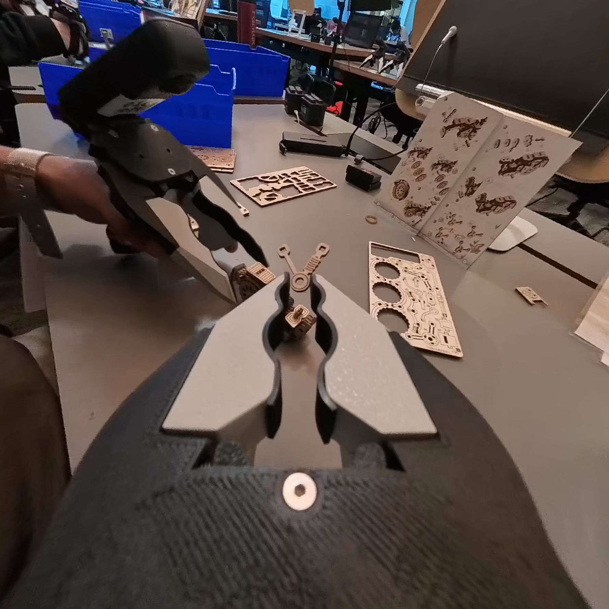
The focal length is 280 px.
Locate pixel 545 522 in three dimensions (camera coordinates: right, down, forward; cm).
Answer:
(15.6, 14.1, 18.2)

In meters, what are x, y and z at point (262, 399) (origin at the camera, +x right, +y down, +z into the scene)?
(-0.011, 0.024, 0.071)

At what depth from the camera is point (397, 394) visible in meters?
0.073

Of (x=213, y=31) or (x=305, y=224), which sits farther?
(x=213, y=31)

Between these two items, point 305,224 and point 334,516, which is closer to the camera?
point 334,516

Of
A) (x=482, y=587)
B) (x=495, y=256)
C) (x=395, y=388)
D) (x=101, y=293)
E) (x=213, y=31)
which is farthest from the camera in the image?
(x=213, y=31)

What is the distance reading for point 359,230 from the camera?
0.401 m

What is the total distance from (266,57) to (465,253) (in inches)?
33.23

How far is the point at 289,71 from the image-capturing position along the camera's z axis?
2.843 metres

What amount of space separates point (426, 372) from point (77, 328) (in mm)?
268

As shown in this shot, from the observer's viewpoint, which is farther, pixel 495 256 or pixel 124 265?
pixel 495 256

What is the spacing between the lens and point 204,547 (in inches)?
1.72

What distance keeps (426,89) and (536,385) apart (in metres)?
0.413

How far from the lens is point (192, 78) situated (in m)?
0.178

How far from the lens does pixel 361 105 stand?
2273 mm

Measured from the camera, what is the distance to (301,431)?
0.653ft

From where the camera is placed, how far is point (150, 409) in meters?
0.068

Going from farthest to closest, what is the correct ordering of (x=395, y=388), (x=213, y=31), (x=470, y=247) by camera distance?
1. (x=213, y=31)
2. (x=470, y=247)
3. (x=395, y=388)

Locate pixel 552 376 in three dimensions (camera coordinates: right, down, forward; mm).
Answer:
(236, 68, 267)

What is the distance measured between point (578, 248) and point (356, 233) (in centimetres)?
38.7

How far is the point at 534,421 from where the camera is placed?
0.231 metres

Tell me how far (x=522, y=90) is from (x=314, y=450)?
458mm

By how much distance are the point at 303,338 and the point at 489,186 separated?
307 millimetres
